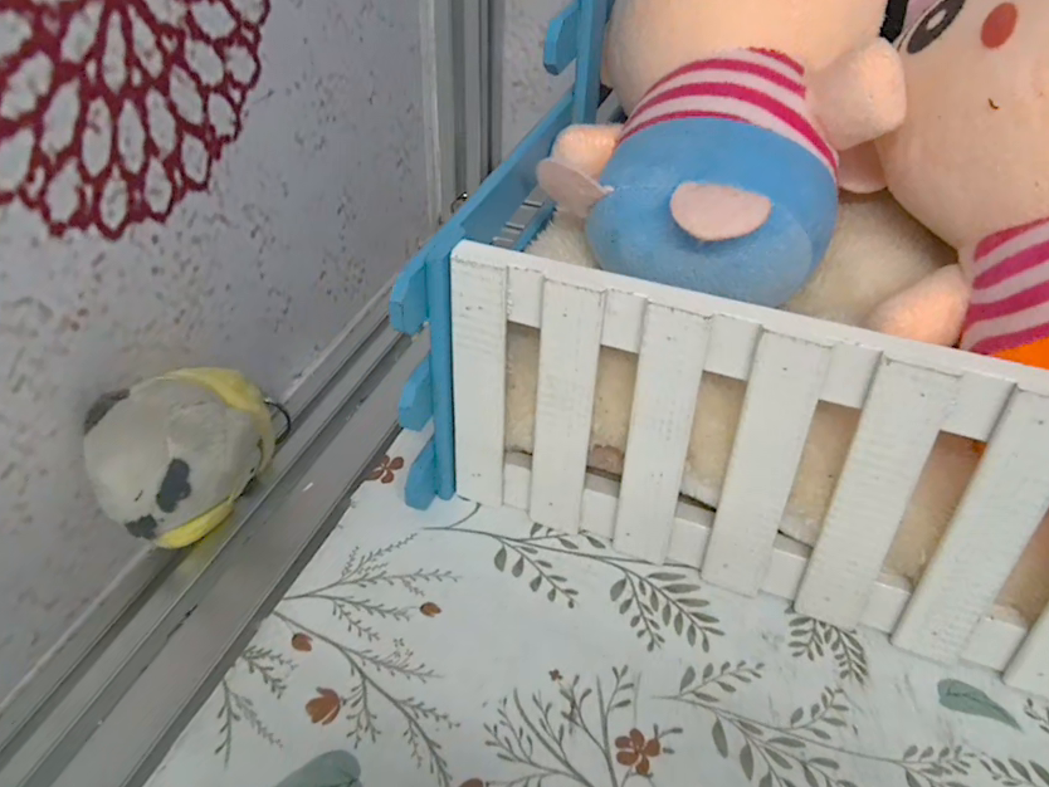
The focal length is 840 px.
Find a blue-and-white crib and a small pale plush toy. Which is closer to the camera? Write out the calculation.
Blue-and-white crib: at (1020, 493), depth ≈ 22.9 cm
Small pale plush toy: at (177, 454), depth ≈ 31.7 cm
Compare the depths: 22.9 < 31.7
Closer: blue-and-white crib
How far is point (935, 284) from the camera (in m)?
0.28
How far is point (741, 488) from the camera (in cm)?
26.9
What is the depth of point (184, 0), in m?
0.33
